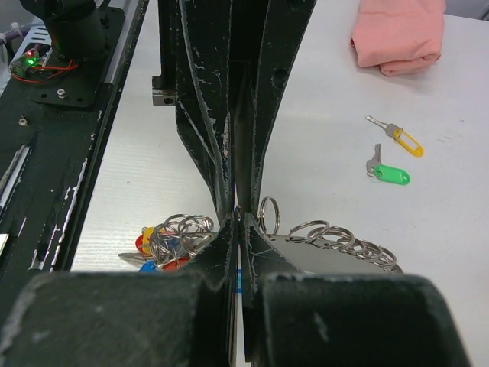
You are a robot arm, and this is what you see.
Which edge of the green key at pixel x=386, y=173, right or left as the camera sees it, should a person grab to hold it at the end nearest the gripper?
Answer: left
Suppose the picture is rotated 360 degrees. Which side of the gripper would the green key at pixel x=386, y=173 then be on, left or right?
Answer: right
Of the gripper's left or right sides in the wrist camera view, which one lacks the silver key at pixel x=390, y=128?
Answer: left
